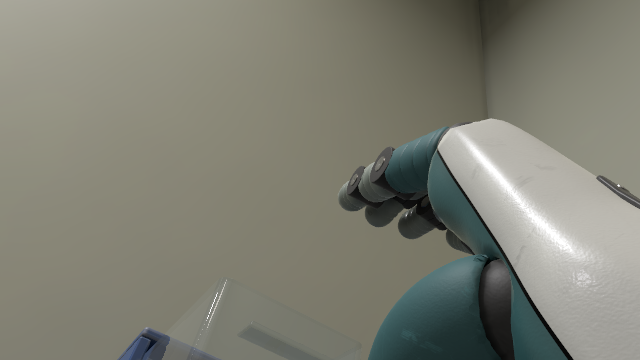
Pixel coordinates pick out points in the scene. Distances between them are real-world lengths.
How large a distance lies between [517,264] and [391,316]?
0.106ft

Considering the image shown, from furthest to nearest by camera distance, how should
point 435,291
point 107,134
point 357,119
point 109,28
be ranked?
point 357,119 → point 109,28 → point 107,134 → point 435,291

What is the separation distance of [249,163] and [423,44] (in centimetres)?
73.9

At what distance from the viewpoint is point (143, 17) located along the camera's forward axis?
744mm

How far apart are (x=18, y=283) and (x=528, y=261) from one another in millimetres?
501

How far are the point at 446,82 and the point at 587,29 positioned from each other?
319mm

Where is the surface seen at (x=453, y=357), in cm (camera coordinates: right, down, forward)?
(2.6, 3.5, 9.3)

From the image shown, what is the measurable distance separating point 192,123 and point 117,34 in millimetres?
174

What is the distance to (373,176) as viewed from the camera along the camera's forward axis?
18.5 centimetres

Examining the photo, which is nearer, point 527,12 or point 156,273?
point 156,273

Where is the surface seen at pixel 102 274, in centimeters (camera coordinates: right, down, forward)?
(-22.9, 10.0, 50.4)

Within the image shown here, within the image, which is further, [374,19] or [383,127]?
[374,19]

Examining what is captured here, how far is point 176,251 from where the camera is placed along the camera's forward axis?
56.3 centimetres

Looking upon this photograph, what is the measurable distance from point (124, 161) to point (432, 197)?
21.12 inches

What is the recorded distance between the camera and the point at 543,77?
1094 mm

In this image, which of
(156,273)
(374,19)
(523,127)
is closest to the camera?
(156,273)

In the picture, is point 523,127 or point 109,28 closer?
point 109,28

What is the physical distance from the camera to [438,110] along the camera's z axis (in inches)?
43.12

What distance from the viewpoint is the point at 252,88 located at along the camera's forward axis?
0.79 m

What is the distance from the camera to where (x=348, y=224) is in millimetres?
740

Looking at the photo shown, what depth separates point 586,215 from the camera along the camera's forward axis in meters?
0.09

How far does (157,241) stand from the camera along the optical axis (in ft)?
1.83

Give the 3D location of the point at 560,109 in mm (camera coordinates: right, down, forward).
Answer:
(494, -145, 982)
